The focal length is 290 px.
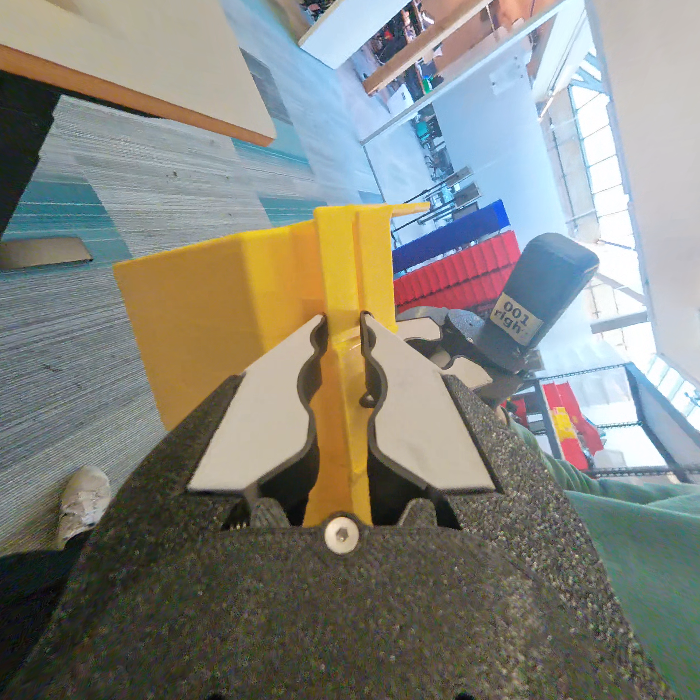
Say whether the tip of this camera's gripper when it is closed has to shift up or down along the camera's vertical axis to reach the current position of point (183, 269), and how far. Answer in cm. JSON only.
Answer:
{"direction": "up", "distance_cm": 2.7}

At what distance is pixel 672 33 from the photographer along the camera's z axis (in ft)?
8.375

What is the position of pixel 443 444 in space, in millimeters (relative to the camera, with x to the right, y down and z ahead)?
(24, 24, 74)

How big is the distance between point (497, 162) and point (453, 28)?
7.806 ft

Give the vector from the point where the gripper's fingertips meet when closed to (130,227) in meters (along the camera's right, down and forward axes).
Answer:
(-0.844, -0.457, 0.976)

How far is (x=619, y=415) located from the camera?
2.889 meters

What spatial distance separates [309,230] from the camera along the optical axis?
134mm

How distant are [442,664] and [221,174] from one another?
1995mm

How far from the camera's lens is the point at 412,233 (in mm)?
4938

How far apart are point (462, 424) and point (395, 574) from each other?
42 mm

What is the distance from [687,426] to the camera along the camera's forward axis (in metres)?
1.712

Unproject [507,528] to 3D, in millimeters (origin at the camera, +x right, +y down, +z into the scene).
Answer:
(31, 35, 57)

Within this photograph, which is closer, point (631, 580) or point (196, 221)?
point (631, 580)

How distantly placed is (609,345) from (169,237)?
447.8cm

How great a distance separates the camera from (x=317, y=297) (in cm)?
14.4

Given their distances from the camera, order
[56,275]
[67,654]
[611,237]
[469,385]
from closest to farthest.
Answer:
[67,654] → [469,385] → [56,275] → [611,237]

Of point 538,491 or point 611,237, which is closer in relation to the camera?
point 538,491

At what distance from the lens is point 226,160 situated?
65.38 inches

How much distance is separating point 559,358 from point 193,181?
4.143 meters

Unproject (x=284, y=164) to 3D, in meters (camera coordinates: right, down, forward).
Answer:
(-0.483, -1.378, 2.179)

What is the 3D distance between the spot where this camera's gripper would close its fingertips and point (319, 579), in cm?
11.8

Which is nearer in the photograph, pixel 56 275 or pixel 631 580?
pixel 631 580

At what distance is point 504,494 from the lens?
6.3cm

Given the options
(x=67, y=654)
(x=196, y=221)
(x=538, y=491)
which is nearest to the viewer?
(x=67, y=654)

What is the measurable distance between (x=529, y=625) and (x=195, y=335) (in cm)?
17.5

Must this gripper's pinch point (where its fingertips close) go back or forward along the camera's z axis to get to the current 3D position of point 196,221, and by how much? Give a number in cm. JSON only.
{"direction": "forward", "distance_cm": 123.8}

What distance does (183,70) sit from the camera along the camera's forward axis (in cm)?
48.6
